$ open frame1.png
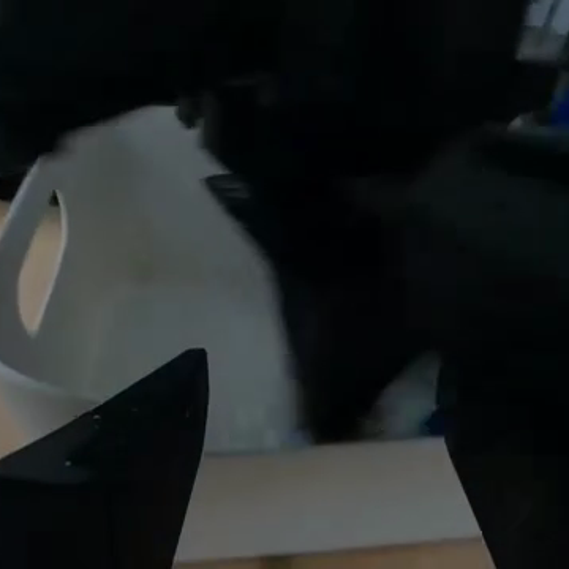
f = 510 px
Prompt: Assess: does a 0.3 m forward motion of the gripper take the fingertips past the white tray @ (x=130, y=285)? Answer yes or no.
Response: Yes

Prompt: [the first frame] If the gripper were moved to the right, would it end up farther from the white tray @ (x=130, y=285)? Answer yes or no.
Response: Yes

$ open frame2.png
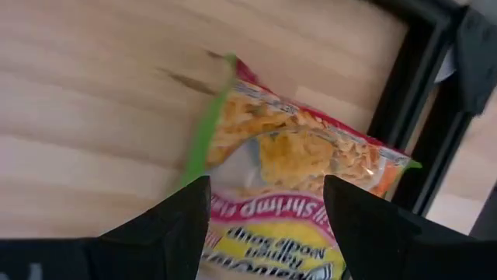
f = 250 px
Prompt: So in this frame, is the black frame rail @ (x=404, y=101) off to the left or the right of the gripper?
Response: right

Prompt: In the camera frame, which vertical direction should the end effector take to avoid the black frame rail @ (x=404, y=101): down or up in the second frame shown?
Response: down

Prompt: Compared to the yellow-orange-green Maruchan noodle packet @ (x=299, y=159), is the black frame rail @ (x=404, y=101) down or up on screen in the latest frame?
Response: up

